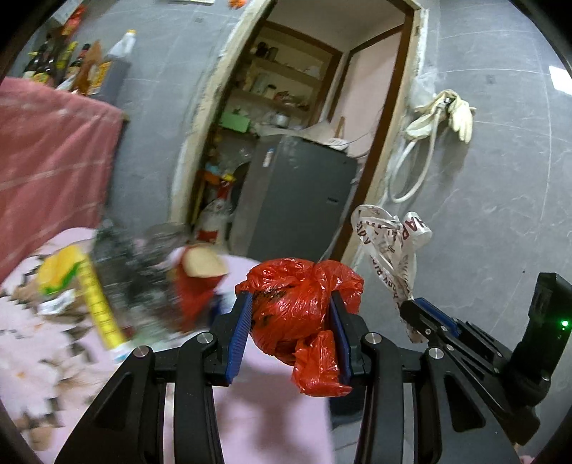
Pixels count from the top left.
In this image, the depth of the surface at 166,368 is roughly 6.2 centimeters.
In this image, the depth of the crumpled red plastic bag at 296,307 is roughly 10.9 centimeters.
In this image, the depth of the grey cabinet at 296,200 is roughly 112.5 centimeters.
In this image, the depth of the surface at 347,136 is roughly 139.1 centimeters.
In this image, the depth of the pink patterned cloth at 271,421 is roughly 14.8 centimeters.
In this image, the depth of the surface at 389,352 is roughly 6.5 centimeters.
